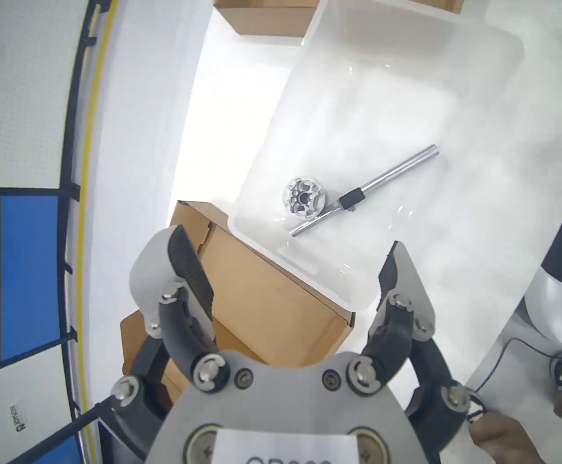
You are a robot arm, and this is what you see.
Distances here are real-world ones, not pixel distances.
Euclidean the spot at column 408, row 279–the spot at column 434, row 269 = 23 cm
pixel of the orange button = Not in view
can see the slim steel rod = Yep
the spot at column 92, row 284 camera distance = 171 cm
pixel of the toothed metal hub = column 304, row 203
